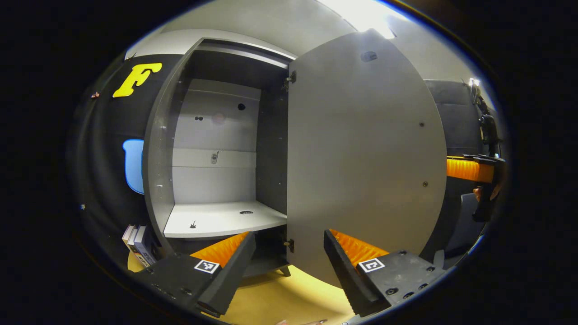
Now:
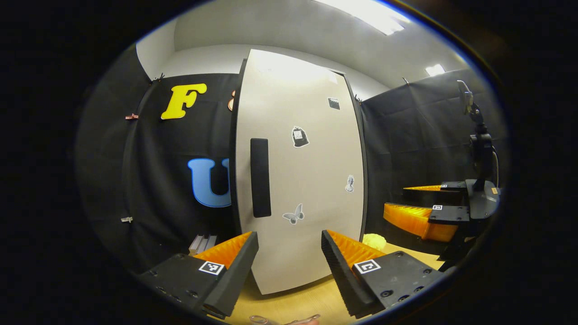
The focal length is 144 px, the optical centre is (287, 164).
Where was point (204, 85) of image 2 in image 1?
[160, 65]
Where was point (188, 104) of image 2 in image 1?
[139, 83]
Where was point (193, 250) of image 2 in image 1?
[126, 240]
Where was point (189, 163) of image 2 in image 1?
[124, 144]
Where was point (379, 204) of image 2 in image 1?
hidden
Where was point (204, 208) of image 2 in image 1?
[134, 194]
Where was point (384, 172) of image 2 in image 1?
hidden
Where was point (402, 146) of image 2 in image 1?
hidden
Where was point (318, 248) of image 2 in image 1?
hidden
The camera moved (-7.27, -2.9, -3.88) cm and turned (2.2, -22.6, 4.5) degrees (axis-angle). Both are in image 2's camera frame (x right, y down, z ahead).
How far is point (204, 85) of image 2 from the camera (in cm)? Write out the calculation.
Same point in image 1: (160, 65)
Lens distortion: too large to triangulate
Depth ~ 73.1 cm
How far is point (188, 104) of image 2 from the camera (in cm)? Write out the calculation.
Same point in image 1: (139, 83)
Lens distortion: too large to triangulate
Depth ~ 68.6 cm
